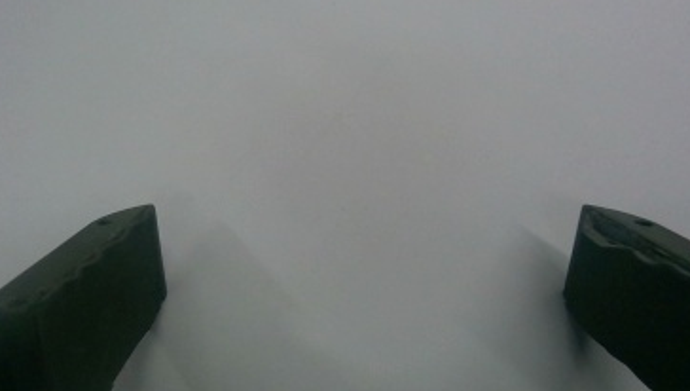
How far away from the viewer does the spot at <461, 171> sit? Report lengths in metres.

approximately 0.113 metres

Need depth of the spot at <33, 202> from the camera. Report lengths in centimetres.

approximately 10.5 centimetres

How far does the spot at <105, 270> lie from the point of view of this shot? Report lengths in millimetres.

approximately 67 millimetres

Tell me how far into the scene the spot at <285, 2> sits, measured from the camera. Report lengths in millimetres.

approximately 138 millimetres

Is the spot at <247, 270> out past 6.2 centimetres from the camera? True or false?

true

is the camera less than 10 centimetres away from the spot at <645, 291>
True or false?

true

